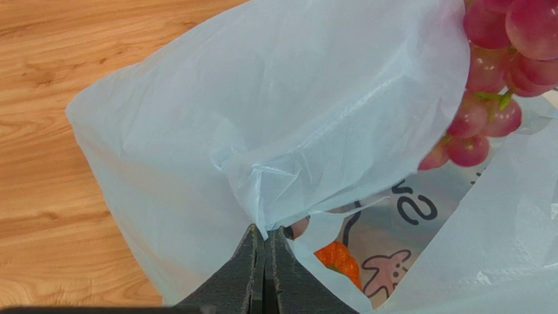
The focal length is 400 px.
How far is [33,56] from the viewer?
0.474m

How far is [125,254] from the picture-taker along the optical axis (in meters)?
0.383

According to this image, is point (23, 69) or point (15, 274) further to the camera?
point (23, 69)

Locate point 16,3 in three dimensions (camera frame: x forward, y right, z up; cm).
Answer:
(50.5, -33.1, 19.3)

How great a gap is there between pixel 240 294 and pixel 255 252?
0.031 meters

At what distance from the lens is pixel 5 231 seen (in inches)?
15.33

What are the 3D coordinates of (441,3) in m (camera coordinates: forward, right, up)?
(0.186, 0.073, 0.068)

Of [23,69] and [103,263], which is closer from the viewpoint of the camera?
[103,263]

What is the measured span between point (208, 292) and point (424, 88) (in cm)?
13.6

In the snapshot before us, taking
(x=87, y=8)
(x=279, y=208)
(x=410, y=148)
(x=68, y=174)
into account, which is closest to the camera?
(x=279, y=208)

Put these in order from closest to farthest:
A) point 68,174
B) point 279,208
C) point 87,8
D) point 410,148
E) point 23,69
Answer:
point 279,208 → point 410,148 → point 68,174 → point 23,69 → point 87,8

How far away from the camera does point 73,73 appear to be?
0.465 m

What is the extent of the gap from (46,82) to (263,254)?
17.73 inches

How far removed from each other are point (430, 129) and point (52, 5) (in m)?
0.510

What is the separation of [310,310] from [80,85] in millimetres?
462

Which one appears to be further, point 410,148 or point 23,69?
point 23,69

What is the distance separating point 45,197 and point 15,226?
0.040 meters

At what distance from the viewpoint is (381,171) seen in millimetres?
175

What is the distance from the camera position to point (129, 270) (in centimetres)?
37.7

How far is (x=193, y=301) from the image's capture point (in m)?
0.079

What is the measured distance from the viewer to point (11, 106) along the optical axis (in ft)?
1.463

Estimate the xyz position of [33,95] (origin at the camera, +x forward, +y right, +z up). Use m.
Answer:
(0.452, -0.281, 0.071)

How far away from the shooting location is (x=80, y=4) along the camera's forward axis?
506mm
